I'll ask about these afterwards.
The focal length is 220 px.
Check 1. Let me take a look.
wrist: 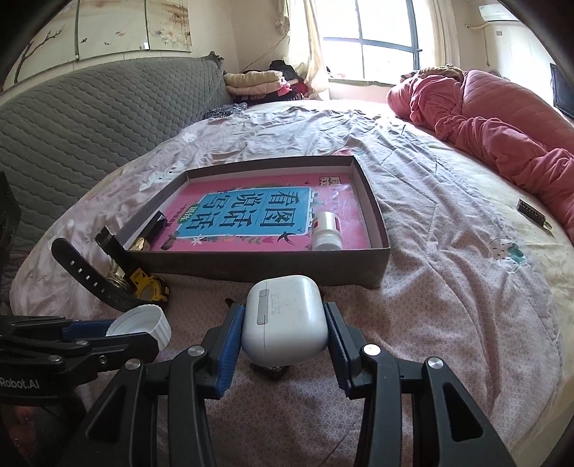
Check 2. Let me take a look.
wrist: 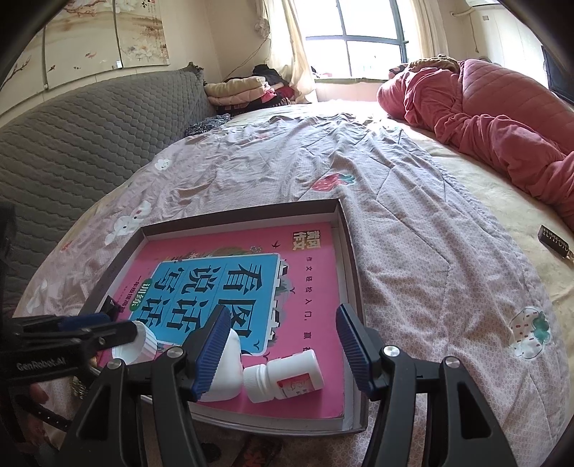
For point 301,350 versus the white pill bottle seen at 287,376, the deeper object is point 301,350.
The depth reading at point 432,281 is 175 millimetres.
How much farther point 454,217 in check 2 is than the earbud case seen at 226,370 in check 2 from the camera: 107 millimetres.
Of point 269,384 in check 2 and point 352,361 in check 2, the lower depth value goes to point 352,361 in check 2.
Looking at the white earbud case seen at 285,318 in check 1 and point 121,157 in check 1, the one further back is point 121,157 in check 1.
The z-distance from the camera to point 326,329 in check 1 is 98 millimetres.
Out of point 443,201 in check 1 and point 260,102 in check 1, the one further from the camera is point 260,102 in check 1.
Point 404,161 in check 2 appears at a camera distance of 385 millimetres.
